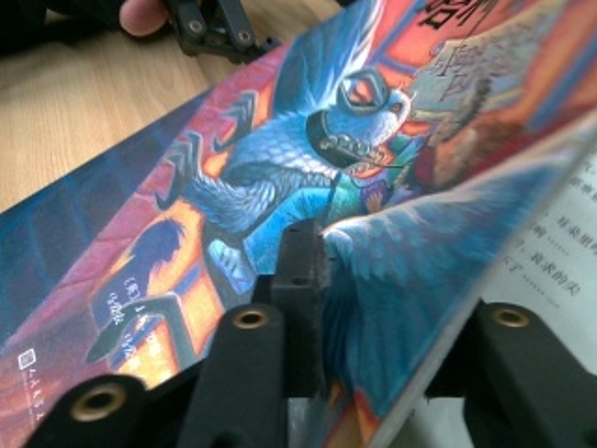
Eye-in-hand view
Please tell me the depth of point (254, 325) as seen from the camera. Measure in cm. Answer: 6.9 cm
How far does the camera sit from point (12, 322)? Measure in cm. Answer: 13.8 cm
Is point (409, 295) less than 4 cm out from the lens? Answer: No
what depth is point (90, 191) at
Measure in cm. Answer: 16.1 cm
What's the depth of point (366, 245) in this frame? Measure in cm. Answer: 9.4 cm
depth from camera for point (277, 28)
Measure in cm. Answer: 26.5 cm
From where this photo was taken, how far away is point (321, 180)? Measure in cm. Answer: 13.7 cm
